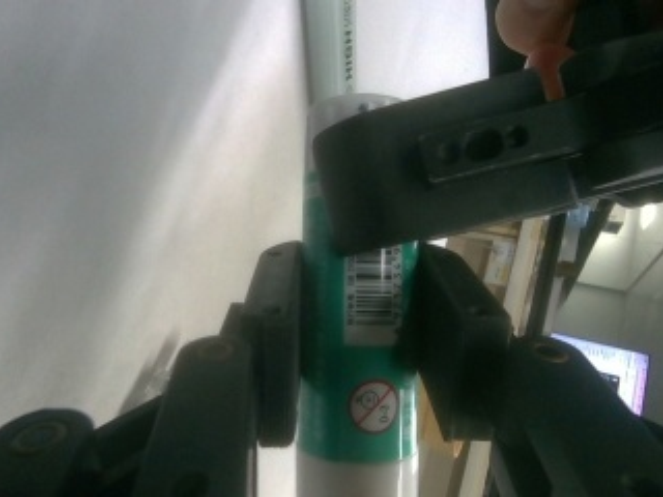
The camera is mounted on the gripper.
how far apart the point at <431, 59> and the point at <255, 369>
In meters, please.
0.330 m
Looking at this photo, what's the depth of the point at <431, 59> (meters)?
0.341 m
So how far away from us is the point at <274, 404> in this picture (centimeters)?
6.8 cm
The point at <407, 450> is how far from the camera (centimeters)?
7.8 cm
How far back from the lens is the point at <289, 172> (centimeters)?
18.7 cm
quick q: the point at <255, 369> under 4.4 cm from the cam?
no
